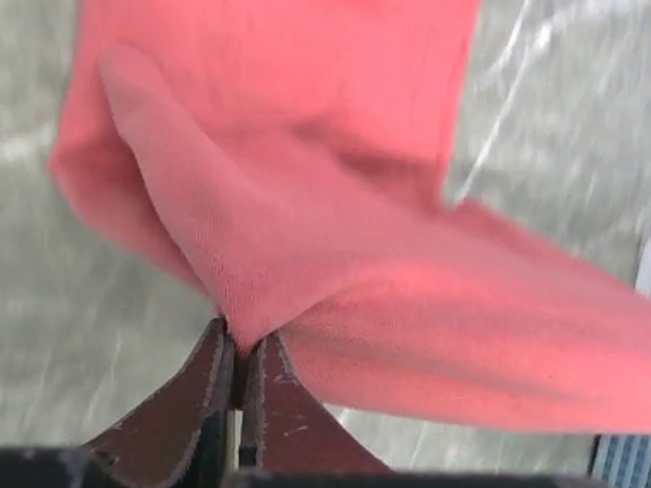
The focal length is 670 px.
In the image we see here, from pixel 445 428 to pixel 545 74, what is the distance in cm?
26.0

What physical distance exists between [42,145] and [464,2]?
268mm

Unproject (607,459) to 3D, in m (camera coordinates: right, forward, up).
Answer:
(0.239, 0.585, -0.184)

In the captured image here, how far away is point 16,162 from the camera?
0.286 meters

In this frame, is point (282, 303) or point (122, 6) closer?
point (282, 303)

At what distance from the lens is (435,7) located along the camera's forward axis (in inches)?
15.91

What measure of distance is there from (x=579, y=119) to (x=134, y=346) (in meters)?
0.371

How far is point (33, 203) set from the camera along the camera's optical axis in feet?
0.960

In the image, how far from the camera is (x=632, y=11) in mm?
540

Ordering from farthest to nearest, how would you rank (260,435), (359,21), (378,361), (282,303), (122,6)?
1. (359,21)
2. (122,6)
3. (378,361)
4. (282,303)
5. (260,435)

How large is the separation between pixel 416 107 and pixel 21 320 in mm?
244

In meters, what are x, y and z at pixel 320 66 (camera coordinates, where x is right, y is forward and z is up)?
(-0.003, 0.355, 0.093)

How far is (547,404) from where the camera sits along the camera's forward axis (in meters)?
0.194

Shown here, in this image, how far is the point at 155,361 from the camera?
1.113ft

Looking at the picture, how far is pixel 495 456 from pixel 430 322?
1.289 ft

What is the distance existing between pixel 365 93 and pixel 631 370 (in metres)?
0.216

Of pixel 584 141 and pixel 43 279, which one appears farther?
pixel 584 141

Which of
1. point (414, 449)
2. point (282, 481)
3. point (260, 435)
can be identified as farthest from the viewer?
point (414, 449)

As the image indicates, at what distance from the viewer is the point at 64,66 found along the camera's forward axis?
29.2 centimetres

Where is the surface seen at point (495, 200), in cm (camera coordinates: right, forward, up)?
(11.7, 47.5, 3.0)

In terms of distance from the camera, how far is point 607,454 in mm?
587

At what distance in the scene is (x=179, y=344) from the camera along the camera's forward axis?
34.6 cm
